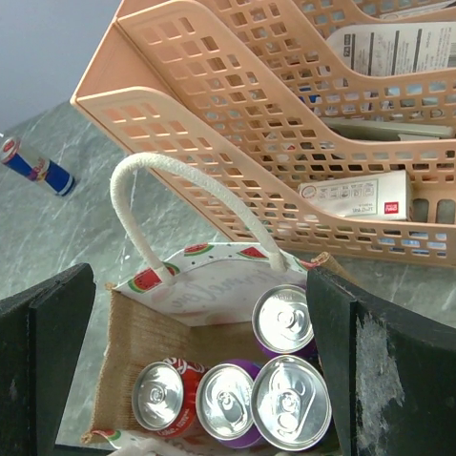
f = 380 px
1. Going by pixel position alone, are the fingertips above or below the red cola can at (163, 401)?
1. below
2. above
2
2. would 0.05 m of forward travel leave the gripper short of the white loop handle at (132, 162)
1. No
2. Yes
2
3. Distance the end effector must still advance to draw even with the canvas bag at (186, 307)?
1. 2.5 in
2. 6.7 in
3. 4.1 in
3
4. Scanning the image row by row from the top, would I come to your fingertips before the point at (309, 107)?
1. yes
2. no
2
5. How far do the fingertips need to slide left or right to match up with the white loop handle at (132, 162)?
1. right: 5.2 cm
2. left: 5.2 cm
2
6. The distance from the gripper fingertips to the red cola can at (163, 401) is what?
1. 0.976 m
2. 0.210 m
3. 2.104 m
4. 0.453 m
2
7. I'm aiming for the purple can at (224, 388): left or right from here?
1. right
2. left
1
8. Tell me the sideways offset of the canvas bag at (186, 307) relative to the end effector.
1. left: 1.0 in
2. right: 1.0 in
1
